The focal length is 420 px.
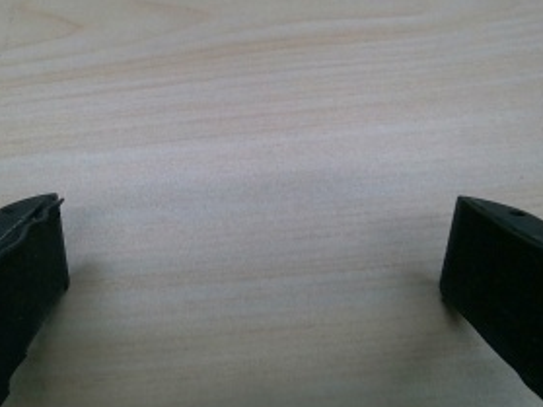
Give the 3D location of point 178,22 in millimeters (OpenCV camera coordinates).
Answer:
(-31, -60, 134)

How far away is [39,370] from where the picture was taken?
8.6 cm

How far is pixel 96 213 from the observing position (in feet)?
0.336

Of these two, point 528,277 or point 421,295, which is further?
point 421,295

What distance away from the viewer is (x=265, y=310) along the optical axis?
0.098m

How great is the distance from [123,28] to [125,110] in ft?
0.110

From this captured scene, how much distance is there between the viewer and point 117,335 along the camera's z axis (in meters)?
0.091

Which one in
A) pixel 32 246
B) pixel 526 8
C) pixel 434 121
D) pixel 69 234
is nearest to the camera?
pixel 32 246

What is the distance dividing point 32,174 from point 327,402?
9.1 cm

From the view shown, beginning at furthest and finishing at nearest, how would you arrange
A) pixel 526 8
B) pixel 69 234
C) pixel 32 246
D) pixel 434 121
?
pixel 526 8, pixel 434 121, pixel 69 234, pixel 32 246

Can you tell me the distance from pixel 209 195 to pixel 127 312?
3.5 cm

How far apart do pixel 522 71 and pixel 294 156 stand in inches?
3.14

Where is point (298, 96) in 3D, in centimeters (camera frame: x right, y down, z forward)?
(0.8, -3.2, 12.6)

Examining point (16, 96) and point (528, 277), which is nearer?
point (528, 277)

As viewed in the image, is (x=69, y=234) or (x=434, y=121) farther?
(x=434, y=121)

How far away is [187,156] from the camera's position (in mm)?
113

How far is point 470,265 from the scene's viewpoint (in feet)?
0.283

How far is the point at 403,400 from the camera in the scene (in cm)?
9.4

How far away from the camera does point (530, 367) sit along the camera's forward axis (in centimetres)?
7.5

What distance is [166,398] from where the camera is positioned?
3.43 inches

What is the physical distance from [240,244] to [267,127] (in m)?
0.036

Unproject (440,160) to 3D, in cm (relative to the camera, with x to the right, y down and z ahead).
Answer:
(4.5, -1.2, 12.2)

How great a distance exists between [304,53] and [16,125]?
0.089 m
